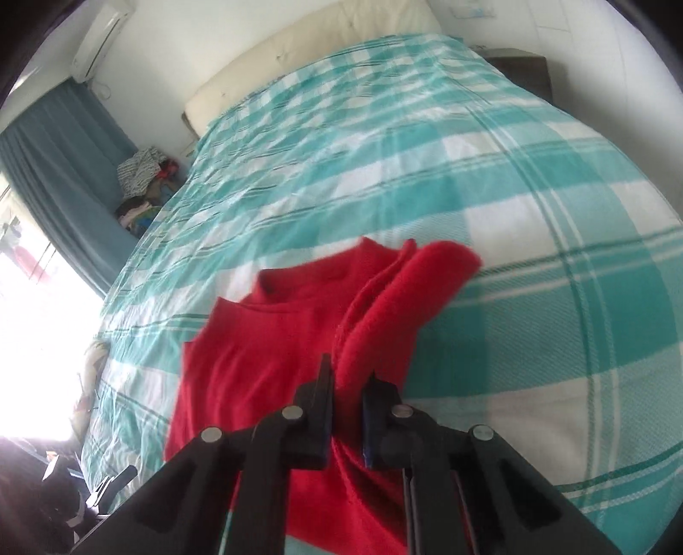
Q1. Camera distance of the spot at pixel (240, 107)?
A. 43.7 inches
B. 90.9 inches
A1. A

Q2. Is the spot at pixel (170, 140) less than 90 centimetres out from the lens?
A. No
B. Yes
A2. A

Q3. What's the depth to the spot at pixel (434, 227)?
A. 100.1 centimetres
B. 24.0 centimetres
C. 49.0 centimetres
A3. B

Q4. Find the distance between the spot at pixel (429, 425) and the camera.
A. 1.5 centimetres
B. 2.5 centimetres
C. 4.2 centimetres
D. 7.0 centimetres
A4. D

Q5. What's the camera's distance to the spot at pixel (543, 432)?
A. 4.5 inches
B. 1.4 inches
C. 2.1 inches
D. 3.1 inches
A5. A

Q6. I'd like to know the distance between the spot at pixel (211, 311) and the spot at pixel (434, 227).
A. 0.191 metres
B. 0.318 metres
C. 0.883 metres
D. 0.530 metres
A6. B

